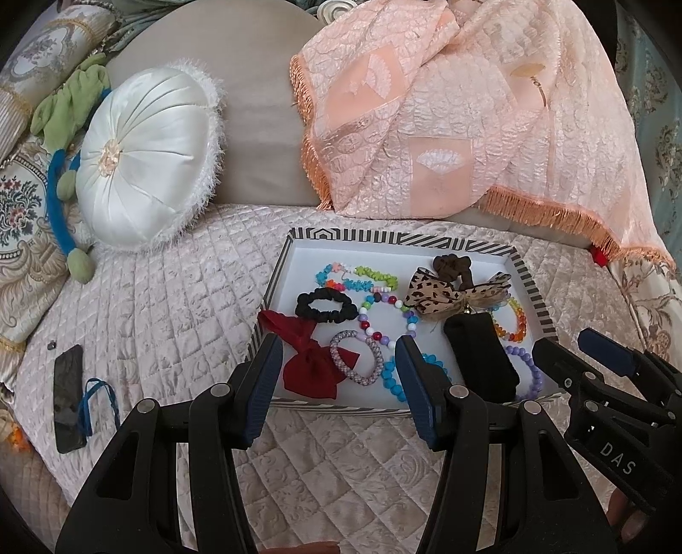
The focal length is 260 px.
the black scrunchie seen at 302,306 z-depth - 273 mm.
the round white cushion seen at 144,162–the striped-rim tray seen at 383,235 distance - 396 mm.
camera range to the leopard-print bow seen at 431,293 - 272 mm.
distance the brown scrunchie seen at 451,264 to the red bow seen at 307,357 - 217 mm.
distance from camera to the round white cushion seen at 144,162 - 308 mm.
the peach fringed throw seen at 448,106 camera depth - 318 mm.
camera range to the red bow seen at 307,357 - 232 mm.
